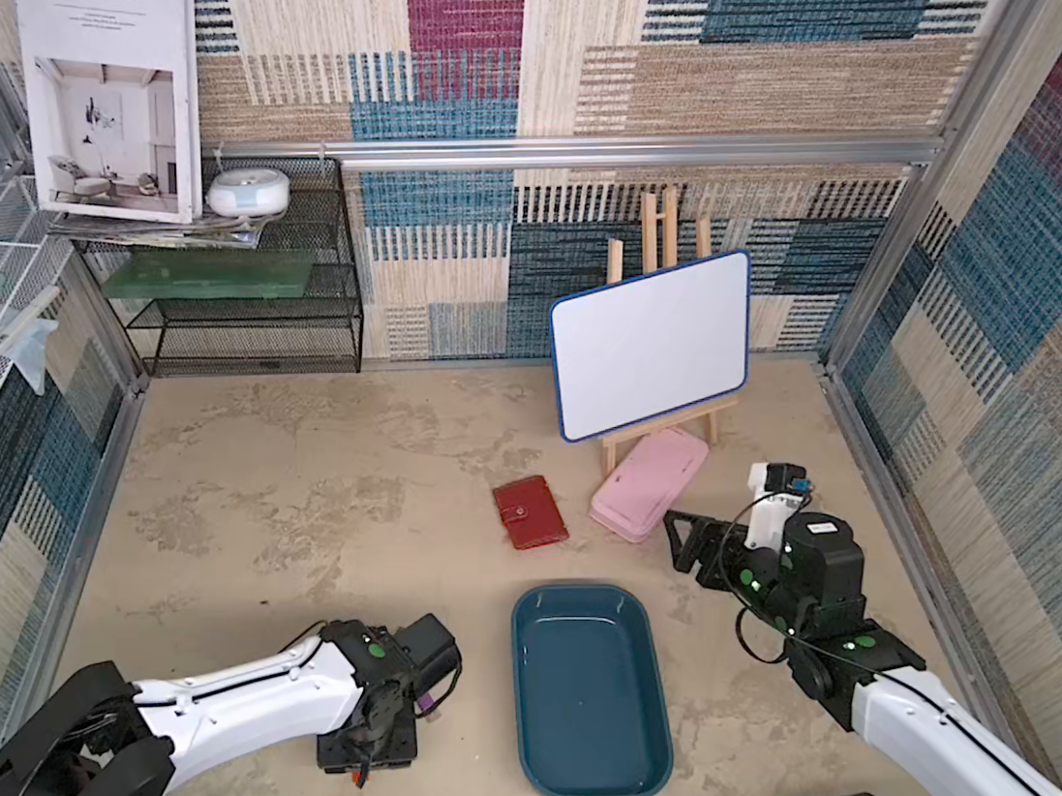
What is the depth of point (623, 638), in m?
0.911
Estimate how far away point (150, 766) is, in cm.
43.1
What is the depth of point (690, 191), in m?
1.041
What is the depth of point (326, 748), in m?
0.745
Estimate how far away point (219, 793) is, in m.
0.820
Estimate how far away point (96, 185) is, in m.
0.830
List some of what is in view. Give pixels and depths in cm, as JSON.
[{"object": "white round device", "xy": [232, 193], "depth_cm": 87.9}, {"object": "blue framed whiteboard", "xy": [662, 344], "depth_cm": 95.7}, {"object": "red leather wallet", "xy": [533, 516], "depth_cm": 103.1}, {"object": "black wire shelf", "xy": [317, 333], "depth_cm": 121.6}, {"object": "Inedia magazine", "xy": [116, 130], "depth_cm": 81.0}, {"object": "green board on shelf", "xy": [141, 273], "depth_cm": 101.8}]
